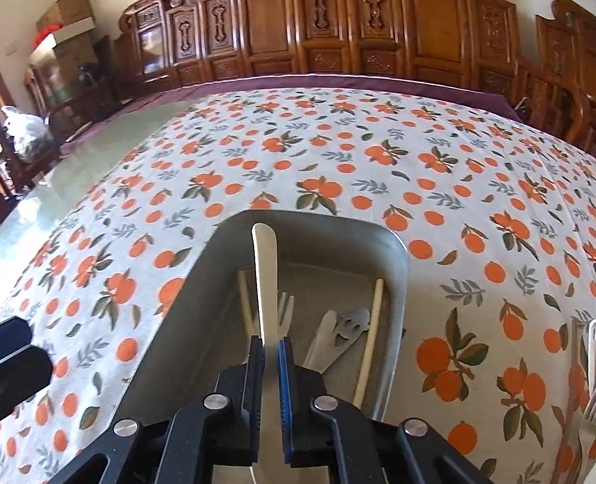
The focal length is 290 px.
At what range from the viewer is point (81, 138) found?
3.465 feet

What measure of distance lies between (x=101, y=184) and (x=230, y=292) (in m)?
0.362

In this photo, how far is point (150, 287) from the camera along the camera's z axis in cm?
22.9

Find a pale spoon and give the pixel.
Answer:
(266,335)

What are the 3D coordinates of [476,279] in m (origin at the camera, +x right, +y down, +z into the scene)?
(0.145, 0.026, 0.200)

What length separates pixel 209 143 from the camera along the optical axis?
41.3 centimetres

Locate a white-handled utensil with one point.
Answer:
(594,480)

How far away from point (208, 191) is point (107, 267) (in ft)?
0.464

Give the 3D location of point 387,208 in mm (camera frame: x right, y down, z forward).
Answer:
(85, -33, 264)

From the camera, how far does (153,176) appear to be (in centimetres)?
37.0

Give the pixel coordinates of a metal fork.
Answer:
(594, 405)

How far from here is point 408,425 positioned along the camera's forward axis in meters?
0.065

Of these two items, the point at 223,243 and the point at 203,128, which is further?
the point at 203,128

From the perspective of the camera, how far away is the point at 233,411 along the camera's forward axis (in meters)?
0.071

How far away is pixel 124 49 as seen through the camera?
1.248m

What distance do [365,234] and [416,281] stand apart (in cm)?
6.4

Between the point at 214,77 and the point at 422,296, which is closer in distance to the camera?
the point at 422,296

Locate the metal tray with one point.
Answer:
(400, 260)

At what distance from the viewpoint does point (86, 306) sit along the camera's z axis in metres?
0.221

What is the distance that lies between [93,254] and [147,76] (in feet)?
5.220

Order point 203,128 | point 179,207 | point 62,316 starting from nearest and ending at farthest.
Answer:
1. point 62,316
2. point 179,207
3. point 203,128
